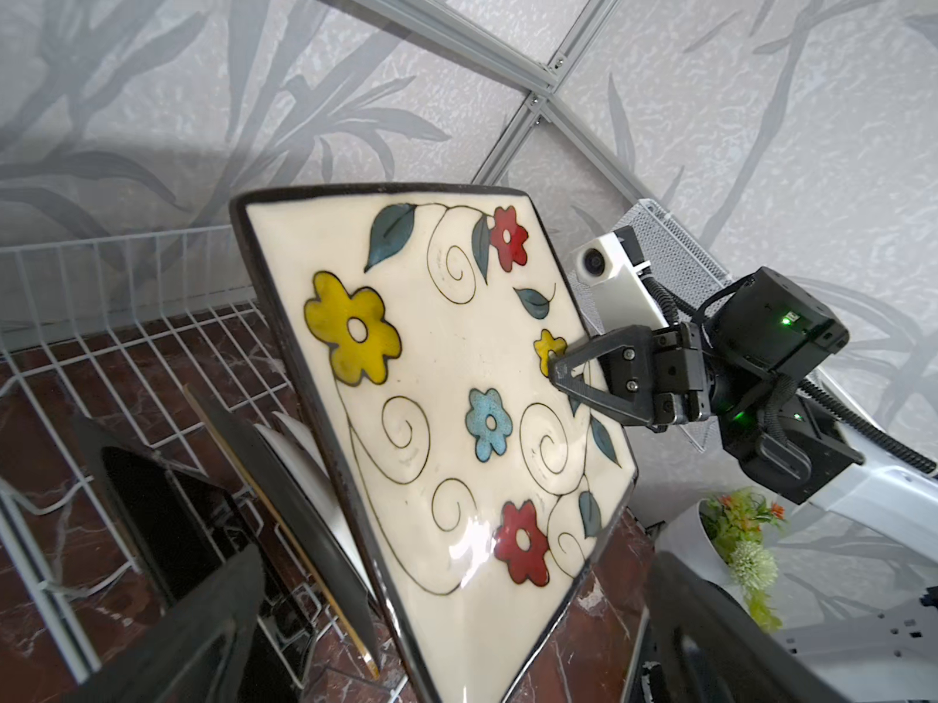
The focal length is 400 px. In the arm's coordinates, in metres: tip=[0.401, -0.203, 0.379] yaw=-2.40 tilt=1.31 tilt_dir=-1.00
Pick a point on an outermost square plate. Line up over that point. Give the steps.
Outermost square plate: at (417, 299)
Where the gripper would land: (271, 685)
Error right in the image ≈ -0.005 m, after correcting for the viewing angle (in raw pixels, the point is right of the landing spot)
Error up in the image ≈ 0.124 m
Image right, in the arm's axes = (cos(yaw), sin(yaw)) = (cos(-2.40), sin(-2.40)) = (-0.737, -0.675)
Image up, in the arm's axes = (-sin(yaw), cos(yaw)) = (0.675, -0.737)
Move = error right * image right + error up * image up = -0.005 * (-0.737, -0.675) + 0.124 * (0.675, -0.737) = (0.087, -0.088) m
Goal = tip + move = (0.401, -0.203) + (0.087, -0.088) = (0.488, -0.291) m
Length of the move = sqrt(0.087^2 + (-0.088)^2) = 0.124 m
Lined up before moving (within 0.02 m)? 0.124 >= 0.02, so no
